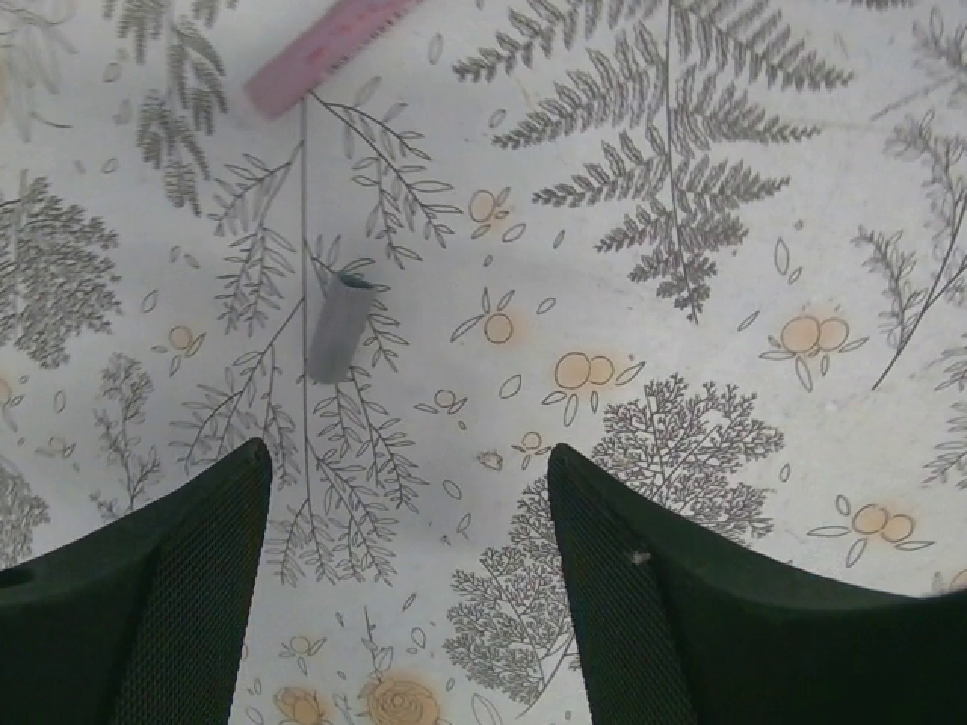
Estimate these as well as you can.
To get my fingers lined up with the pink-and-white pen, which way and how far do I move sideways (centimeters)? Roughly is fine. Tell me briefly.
Around 4 centimeters to the left.
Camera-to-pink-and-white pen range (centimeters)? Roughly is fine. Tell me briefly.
16 centimeters from the camera.
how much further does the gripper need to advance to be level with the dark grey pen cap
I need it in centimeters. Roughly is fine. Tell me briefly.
Approx. 5 centimeters.
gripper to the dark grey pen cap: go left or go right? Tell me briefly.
I'd say left.
